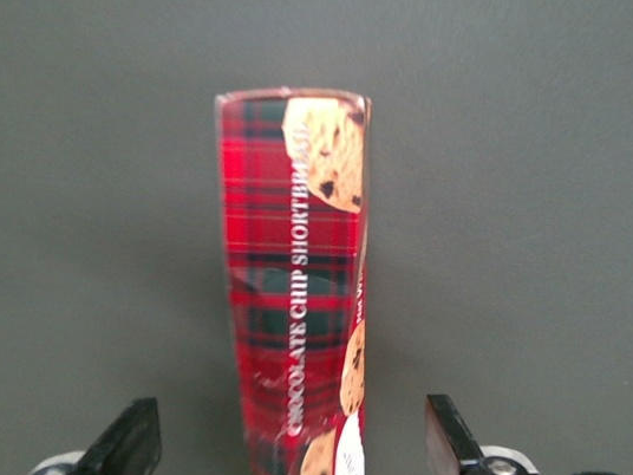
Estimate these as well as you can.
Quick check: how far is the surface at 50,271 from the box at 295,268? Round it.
About 17 cm.

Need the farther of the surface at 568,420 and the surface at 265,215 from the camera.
The surface at 568,420.

